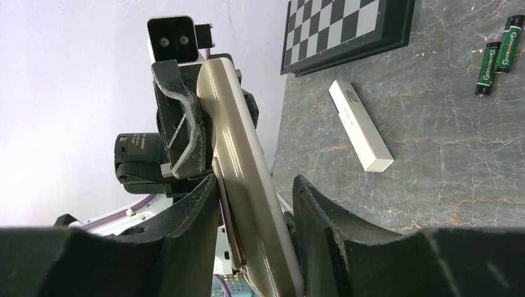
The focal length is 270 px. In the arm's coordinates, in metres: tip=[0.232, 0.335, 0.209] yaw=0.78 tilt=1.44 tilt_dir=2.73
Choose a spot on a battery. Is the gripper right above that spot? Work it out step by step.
Battery: pixel (485, 80)
Going straight down, the gripper lands at: (499, 192)
Gap right in the picture: about 0.016 m (measured parallel to the ground, though from here the point appears left of the landing spot)
Gap up in the picture: about 0.091 m
Picture right, in the arm's axes = (cos(yaw), sin(yaw)) = (cos(0.78), sin(0.78)) = (0.711, 0.703)
Picture up, in the arm's axes = (-sin(yaw), cos(yaw)) = (-0.703, 0.711)
Move = gap right * picture right + gap up * picture up = 0.016 * (0.711, 0.703) + 0.091 * (-0.703, 0.711) = (-0.053, 0.076) m
New position = tip + move = (0.232, 0.335) + (-0.053, 0.076) = (0.179, 0.411) m
Distance to move = sqrt((-0.053)^2 + 0.076^2) = 0.093 m
Lined up (within 0.02 m)? 0.093 >= 0.02, so no
